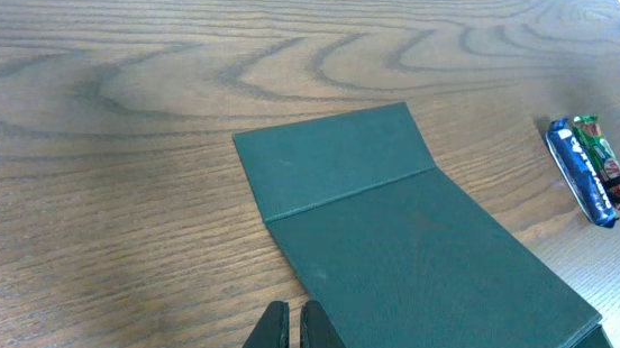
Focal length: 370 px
* **real length of the blue wrapper seen at x=565, y=148 (centimetres):** 14.5
* **measured depth of the blue wrapper seen at x=565, y=148 (centimetres):** 45.4
